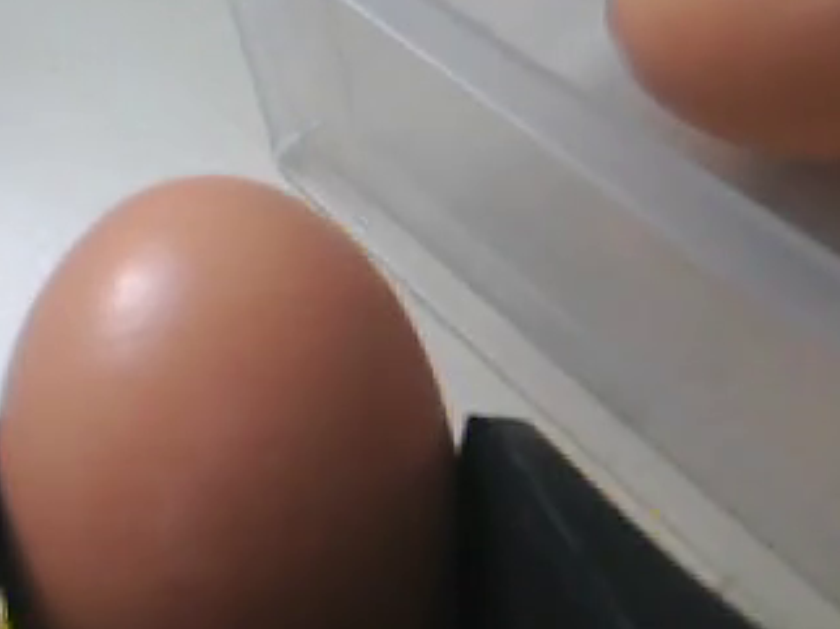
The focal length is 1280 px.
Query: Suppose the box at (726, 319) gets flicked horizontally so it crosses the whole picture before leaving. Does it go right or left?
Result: left
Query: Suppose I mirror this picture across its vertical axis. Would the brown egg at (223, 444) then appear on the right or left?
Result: right
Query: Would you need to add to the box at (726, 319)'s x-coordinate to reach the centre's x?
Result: no
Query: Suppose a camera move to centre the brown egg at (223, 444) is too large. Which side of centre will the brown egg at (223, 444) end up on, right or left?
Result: right
